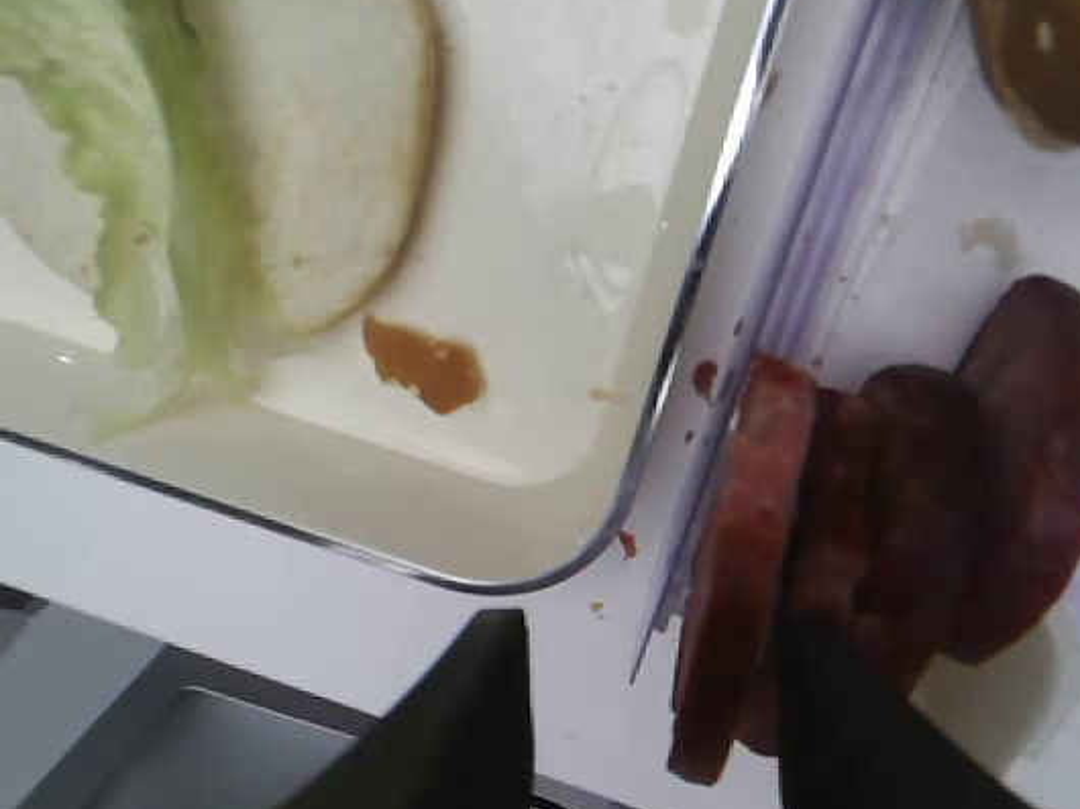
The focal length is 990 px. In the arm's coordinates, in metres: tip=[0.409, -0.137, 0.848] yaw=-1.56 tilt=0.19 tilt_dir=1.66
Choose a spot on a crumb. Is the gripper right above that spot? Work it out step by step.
Crumb: at (704, 375)
Going straight down, the gripper lands at: (668, 650)
Offset right in the image ≈ -0.006 m (as if seen from straight overhead; perspective puts the point's pixel right of the landing spot)
Offset up in the image ≈ 0.010 m
Image right, in the arm's axes = (cos(yaw), sin(yaw)) = (cos(-1.56), sin(-1.56)) = (0.011, -1.000)
Image up, in the arm's axes = (-sin(yaw), cos(yaw)) = (1.000, 0.011)
Move = offset right × image right + offset up × image up = -0.006 × (0.011, -1.000) + 0.010 × (1.000, 0.011) = (0.010, 0.006) m
New position = tip + move = (0.409, -0.137) + (0.010, 0.006) = (0.419, -0.131) m
Length of the move = √(0.010² + 0.006²) = 0.012 m
Lined up (within 0.02 m)? 0.012 < 0.02, so yes
